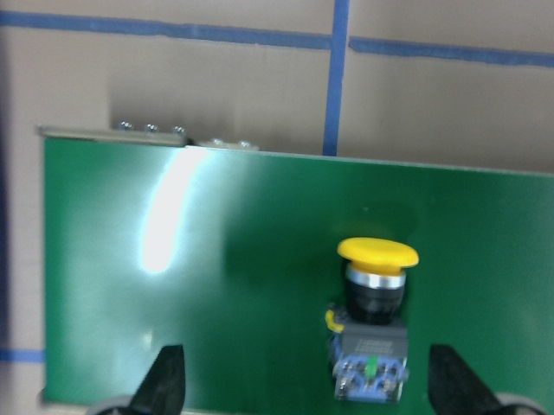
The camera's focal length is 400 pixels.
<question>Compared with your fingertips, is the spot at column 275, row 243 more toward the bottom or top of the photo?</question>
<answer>Top</answer>
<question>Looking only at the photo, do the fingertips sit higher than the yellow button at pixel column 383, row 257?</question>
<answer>Nope</answer>
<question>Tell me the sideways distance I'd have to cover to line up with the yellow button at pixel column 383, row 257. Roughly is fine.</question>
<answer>Right: 0.04 m</answer>
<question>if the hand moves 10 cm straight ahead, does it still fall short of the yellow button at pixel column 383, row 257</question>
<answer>Nope</answer>
